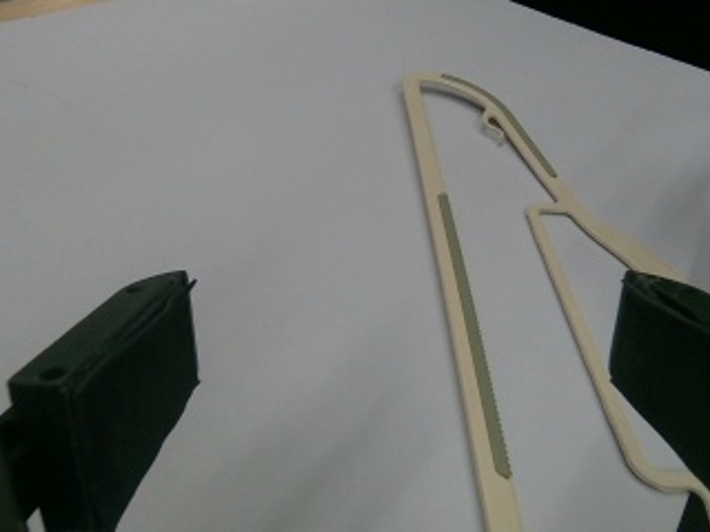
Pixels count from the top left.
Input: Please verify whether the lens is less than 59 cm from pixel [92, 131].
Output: Yes
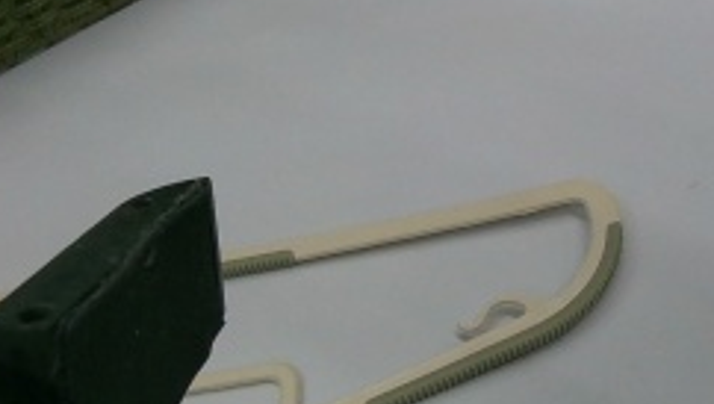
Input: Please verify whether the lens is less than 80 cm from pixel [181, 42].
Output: Yes
